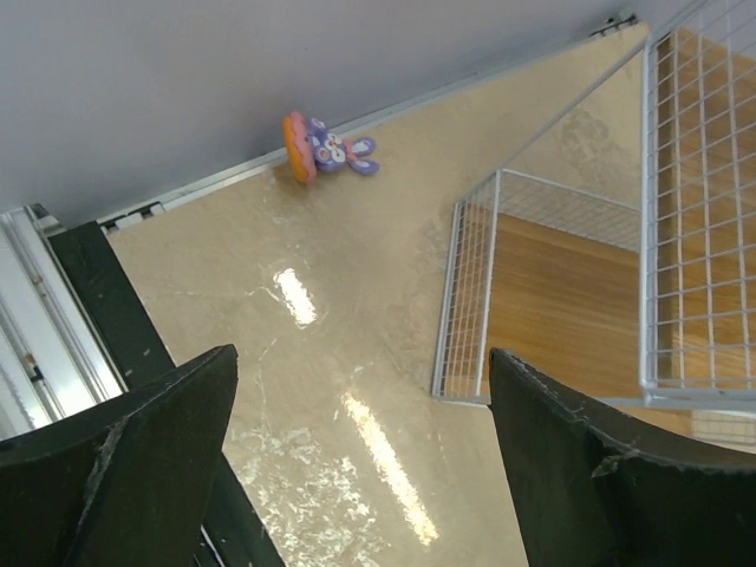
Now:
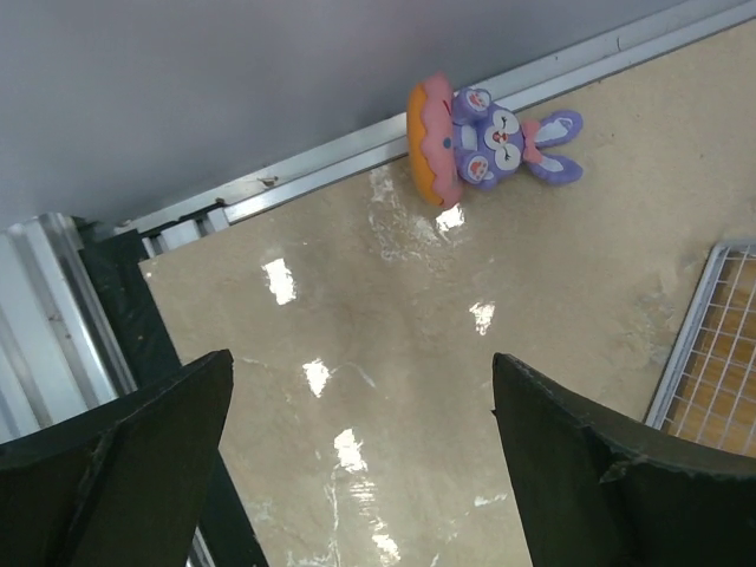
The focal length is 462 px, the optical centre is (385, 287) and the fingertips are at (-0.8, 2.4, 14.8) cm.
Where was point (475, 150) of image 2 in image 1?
[320, 146]
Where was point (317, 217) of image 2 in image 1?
[230, 200]
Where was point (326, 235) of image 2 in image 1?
[237, 210]
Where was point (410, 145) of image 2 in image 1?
[287, 142]
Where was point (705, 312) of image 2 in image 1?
[458, 236]
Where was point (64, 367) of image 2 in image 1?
[47, 317]
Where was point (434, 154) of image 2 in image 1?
[300, 144]
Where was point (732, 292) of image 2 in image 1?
[467, 221]
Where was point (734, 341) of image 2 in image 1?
[474, 247]
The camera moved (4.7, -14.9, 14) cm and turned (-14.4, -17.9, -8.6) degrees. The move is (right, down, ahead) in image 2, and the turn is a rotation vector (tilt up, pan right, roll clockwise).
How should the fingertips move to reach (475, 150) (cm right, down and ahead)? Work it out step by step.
In image 1: (320, 146)
Lens distortion: small
With the camera's turn undone = (320, 146) rotated by (14.4, 17.9, 8.6) degrees = (502, 4)
Parallax in y = 4 - 150 = -146 px
Pixels from centre = 4 - 287 = -283 px
Depth = (focal length * move down - pixels from centre * move ahead) / parallax = (462 * (-14.9) - (-283) * 14) / (-146) = (-6883.8 - (-3962)) / (-146) = -2921.8 / (-146) = 20.0 cm
Right of the camera = (x - centre x) * depth / focal length = (475 - 385) * 20.0 / 462 = 3.9 cm
Down from the camera = (y - centre y) * depth / focal length = (150 - 287) * 20.0 / 462 = -5.9 cm
From the fingertips = (right, down, depth) - fingertips = (3.9, -5.9, 20.0) - (-0.8, 2.4, 14.8) = (4.7, -8.3, 5.2) cm
If I closed now, would that point be between the fingertips? no
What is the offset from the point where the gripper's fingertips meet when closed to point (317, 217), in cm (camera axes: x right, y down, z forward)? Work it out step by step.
In image 1: (230, 200)
Lens distortion: small
With the camera's turn undone = (230, 200) rotated by (14.4, 17.9, 8.6) degrees = (397, 66)
Parallax in y = 66 - 217 = -151 px
Pixels from centre = 66 - 287 = -221 px
Depth = (focal length * move down - pixels from centre * move ahead) / parallax = (462 * (-14.9) - (-221) * 14) / (-151) = (-6883.8 - (-3094)) / (-151) = -3789.8 / (-151) = 25.1 cm
Right of the camera = (x - centre x) * depth / focal length = (317 - 385) * 25.1 / 462 = -3.7 cm
Down from the camera = (y - centre y) * depth / focal length = (217 - 287) * 25.1 / 462 = -3.8 cm
From the fingertips = (right, down, depth) - fingertips = (-3.7, -3.8, 25.1) - (-0.8, 2.4, 14.8) = (-2.9, -6.2, 10.3) cm
If I closed now, would that point be between the fingertips? no
